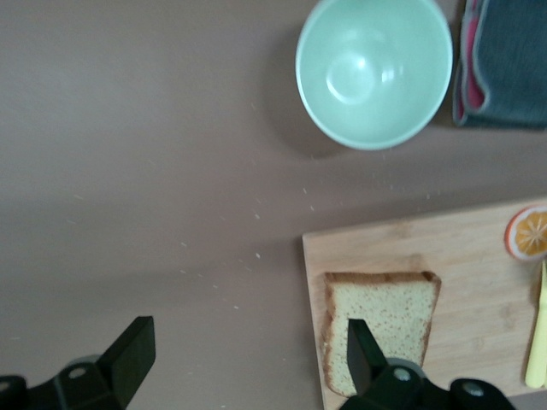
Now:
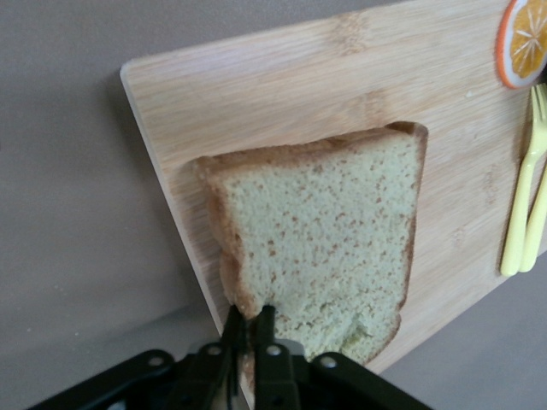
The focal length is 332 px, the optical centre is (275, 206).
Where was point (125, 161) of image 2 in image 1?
[296, 266]
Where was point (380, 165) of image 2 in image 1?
[409, 292]
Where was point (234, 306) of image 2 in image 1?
[324, 336]
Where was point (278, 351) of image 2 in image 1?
on the gripper
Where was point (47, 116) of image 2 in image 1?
[275, 248]
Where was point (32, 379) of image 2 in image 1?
[241, 341]
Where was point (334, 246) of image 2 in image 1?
[378, 324]
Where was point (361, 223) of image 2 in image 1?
[395, 317]
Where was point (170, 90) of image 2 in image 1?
[319, 248]
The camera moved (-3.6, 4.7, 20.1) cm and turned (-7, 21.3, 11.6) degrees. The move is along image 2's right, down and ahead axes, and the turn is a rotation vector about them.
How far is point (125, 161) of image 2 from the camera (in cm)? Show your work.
Match in image 1: (296, 266)
Lens distortion: small
With the camera's turn undone = (296, 266) rotated by (7, -21.3, -11.6) degrees = (179, 233)
Shift in y = 233 - 161 = 72 px
Pixels from centre = 233 - 206 = 27 px
Depth = (focal length * move down - pixels from centre * move ahead) / shift = (332 * 4.7 - 27 * 20.1) / 72 = (1560.4 - 542.7) / 72 = 1017.7 / 72 = 14.1 cm
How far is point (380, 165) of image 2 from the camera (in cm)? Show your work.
Match in image 1: (409, 292)
Lens distortion: small
With the camera's turn undone = (409, 292) rotated by (7, -21.3, -11.6) degrees = (287, 231)
Shift in x = 287 - 380 = -93 px
Pixels from centre = 287 - 275 = 12 px
Depth = (focal length * move right - pixels from centre * move ahead) / shift = (332 * (-3.6) - 12 * 20.1) / (-93) = (-1195.2 - 241.2) / (-93) = -1436.4 / (-93) = 15.4 cm
